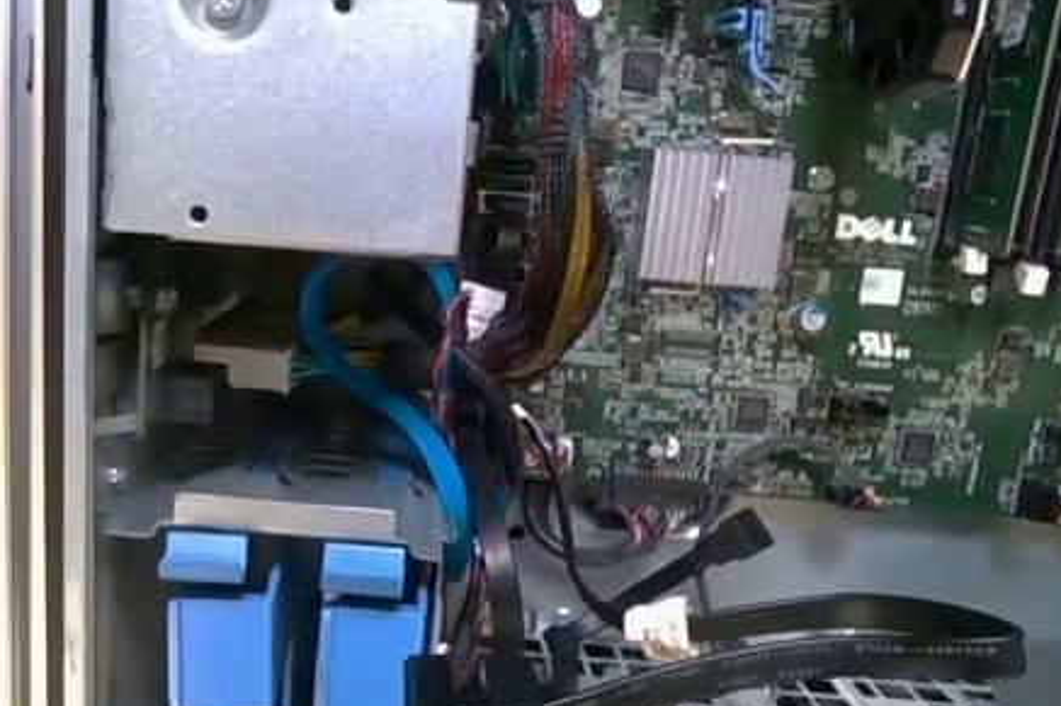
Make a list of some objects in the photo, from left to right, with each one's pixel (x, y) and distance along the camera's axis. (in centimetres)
- black cable: [503, 598]; 22.6 cm
- black cable: [537, 503]; 33.2 cm
- multicolored wire bundle: [571, 251]; 23.5 cm
- black cable: [600, 610]; 32.7 cm
- silver heatsink: [715, 217]; 29.9 cm
- black cable: [846, 484]; 32.0 cm

